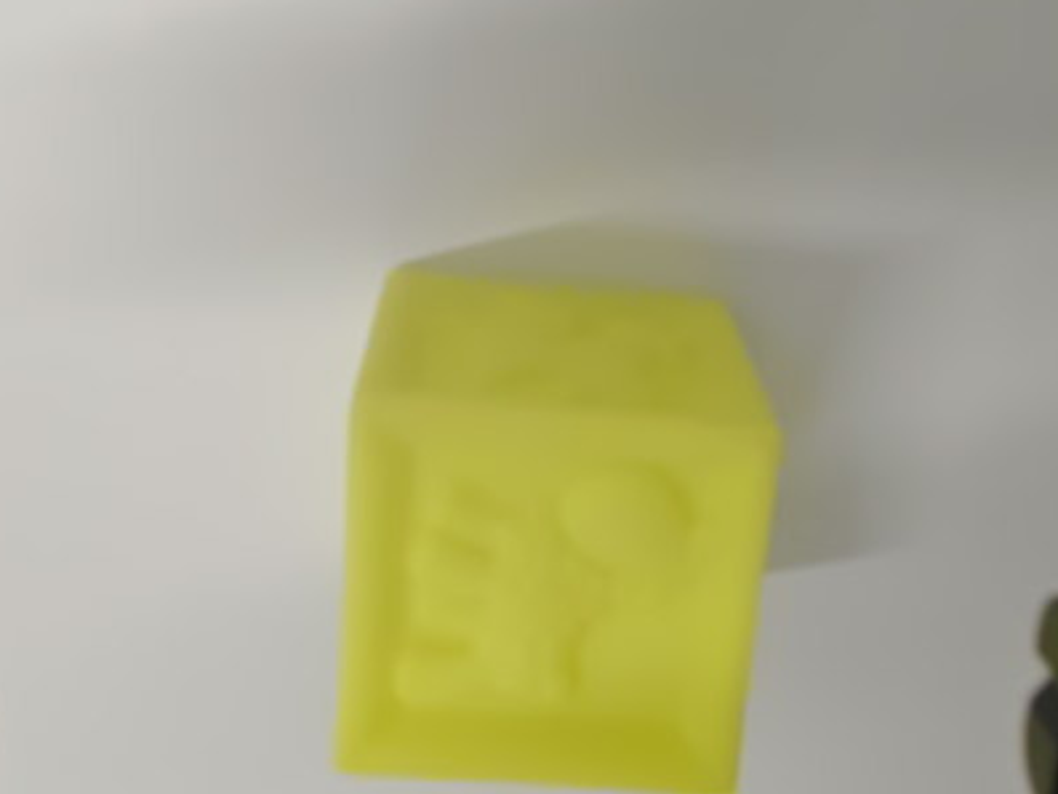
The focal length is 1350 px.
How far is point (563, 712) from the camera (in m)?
0.18
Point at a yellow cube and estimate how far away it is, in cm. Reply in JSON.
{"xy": [563, 464], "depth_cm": 16.8}
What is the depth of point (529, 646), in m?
0.17
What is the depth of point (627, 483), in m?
0.17
